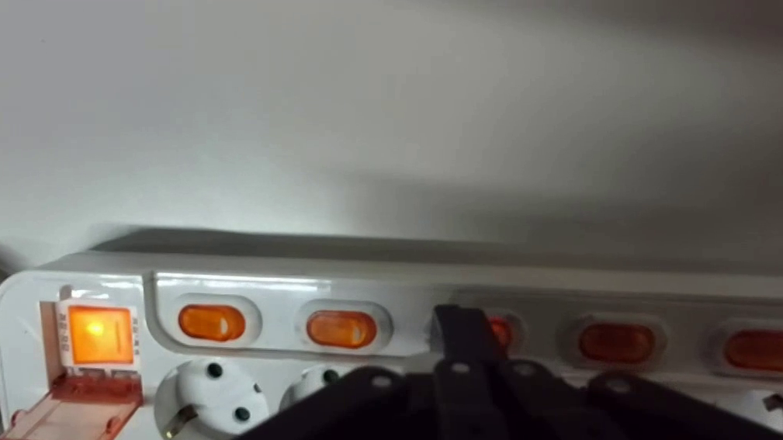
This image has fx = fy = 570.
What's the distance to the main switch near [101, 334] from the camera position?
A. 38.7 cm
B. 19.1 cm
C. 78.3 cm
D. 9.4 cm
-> B
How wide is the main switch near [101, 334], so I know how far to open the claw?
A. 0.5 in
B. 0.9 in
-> B
